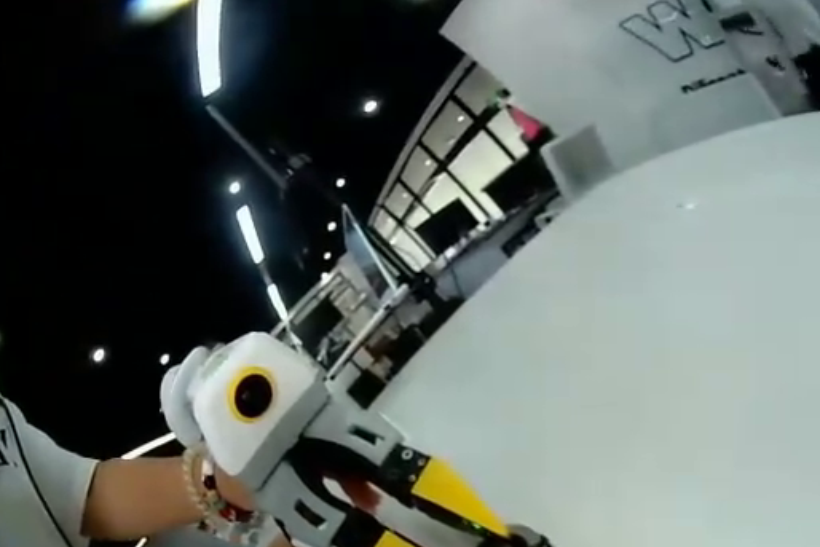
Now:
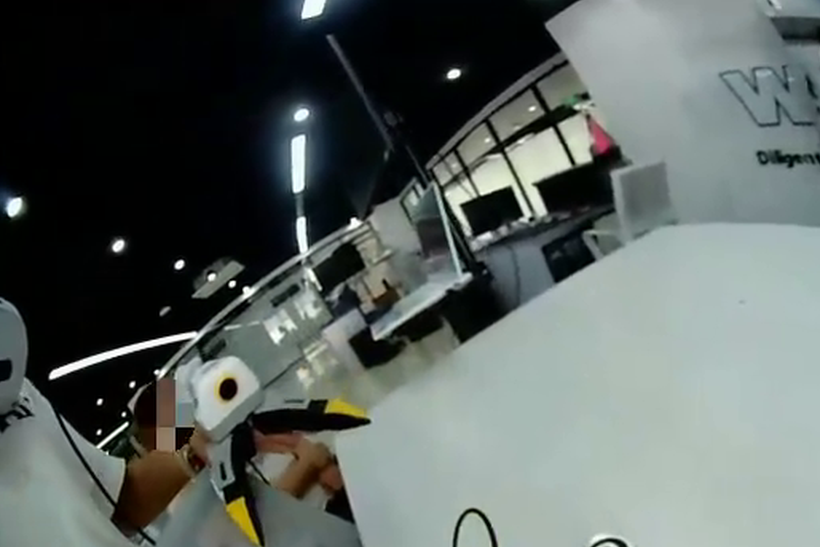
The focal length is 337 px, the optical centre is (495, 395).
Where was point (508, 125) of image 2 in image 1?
[442, 141]
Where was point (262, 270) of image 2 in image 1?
hidden
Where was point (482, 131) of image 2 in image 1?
[419, 155]
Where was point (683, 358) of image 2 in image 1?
[620, 280]
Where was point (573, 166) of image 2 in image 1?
[514, 162]
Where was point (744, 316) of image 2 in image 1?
[686, 216]
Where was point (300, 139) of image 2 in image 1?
[244, 210]
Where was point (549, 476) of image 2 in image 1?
[468, 463]
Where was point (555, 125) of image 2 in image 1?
[485, 127]
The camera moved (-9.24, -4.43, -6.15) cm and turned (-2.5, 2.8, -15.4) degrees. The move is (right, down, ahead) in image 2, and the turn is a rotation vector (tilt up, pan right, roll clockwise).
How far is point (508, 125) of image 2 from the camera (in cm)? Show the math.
Match in image 1: (442, 141)
Lens distortion: too large to triangulate
Depth by eye ≈ 292.1 cm
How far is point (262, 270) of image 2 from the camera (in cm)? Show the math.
Match in image 1: hidden, so can't triangulate
Depth by eye ≈ 405.0 cm
